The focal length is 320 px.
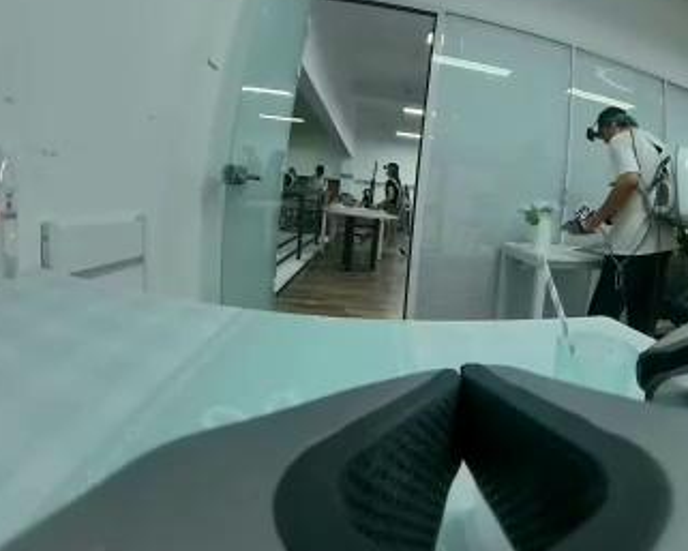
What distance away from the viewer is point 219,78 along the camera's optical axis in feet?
3.838

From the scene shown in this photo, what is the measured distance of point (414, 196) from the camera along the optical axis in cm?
201.4

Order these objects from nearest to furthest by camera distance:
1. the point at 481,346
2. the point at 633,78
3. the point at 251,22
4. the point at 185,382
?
the point at 185,382, the point at 481,346, the point at 251,22, the point at 633,78

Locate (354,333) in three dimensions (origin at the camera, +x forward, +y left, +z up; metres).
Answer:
(0.519, -0.015, -0.089)

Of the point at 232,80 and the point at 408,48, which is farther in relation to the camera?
the point at 408,48

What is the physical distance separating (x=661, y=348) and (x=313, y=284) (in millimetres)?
3537

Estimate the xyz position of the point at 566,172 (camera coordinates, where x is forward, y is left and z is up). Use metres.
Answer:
(1.841, -1.559, 0.708)

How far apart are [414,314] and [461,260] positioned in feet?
1.580

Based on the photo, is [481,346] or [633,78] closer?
[481,346]

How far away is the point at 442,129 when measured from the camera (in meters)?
1.883

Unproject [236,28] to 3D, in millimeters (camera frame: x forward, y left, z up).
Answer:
(1156, 519, 964)

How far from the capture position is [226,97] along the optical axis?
47.57 inches

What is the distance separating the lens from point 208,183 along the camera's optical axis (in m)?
1.289

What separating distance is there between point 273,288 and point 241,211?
0.796m

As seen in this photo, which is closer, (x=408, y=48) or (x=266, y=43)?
(x=266, y=43)

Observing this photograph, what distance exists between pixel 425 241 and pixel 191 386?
73.48 inches

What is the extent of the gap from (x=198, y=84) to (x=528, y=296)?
2053 mm

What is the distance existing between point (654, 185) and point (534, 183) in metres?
0.908

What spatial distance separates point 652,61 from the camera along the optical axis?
1.485m

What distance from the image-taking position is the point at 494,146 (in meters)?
1.868

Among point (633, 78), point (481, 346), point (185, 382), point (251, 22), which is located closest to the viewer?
point (185, 382)

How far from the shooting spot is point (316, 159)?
10.315 ft

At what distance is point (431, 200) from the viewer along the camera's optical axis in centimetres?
199.4
